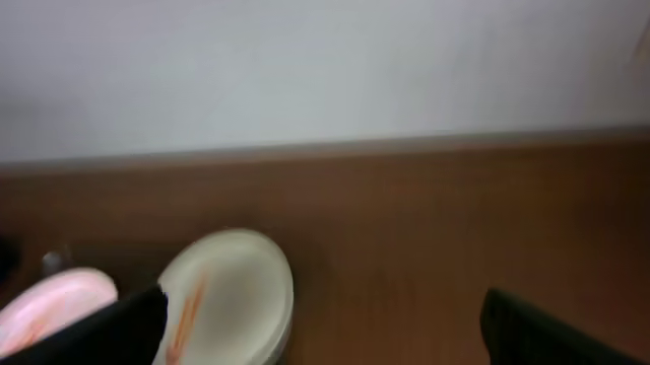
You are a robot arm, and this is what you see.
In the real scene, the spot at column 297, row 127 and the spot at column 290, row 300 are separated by 29.7 centimetres, point to point.
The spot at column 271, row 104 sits 54.5 centimetres from the camera.
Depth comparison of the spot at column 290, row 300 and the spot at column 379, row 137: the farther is the spot at column 379, row 137.
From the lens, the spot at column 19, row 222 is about 61.2 centimetres away.
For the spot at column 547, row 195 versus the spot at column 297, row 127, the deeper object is the spot at column 297, row 127.
